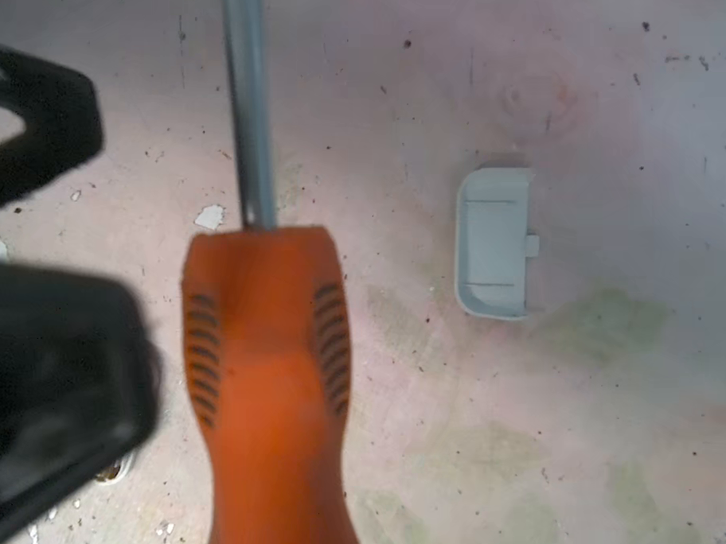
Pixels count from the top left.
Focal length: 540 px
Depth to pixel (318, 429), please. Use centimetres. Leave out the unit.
6.6
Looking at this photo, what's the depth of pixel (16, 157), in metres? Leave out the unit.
0.103
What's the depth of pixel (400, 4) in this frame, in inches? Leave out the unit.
9.4
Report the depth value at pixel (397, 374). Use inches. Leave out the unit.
9.0
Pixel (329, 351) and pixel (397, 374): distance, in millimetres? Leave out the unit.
165
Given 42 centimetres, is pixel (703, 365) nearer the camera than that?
yes
